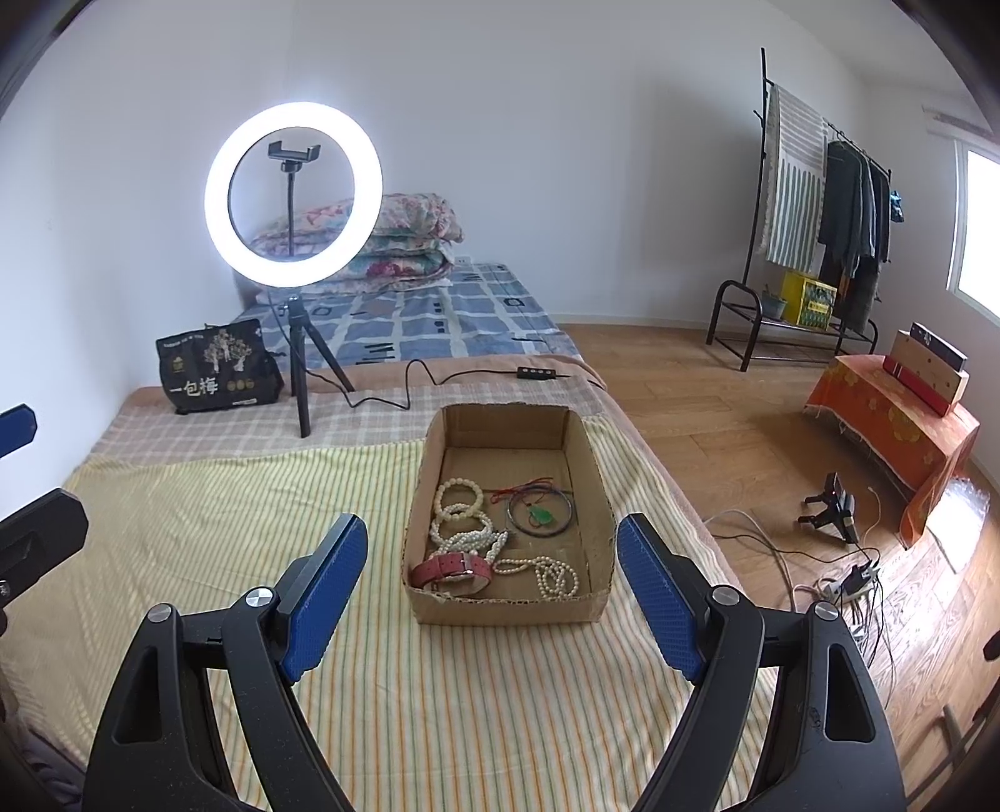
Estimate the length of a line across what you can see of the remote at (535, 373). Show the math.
Actual span ≈ 7.5 cm
Endpoints: (515, 372), (558, 375)
Apparent span = sqrt((558 - 515)^2 + (375 - 372)^2) = 43 px
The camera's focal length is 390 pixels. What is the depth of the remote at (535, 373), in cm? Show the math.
Distance from the camera = focal length * actual span / apparent span = 390 * 7.5 / 43 = 68.0 cm
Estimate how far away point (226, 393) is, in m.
0.550
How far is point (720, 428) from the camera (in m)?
1.143
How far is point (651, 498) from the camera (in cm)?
42.5
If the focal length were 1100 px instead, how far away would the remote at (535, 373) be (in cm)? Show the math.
Distance from the camera = focal length * actual span / apparent span = 1100 * 7.5 / 43 = 191.9 cm
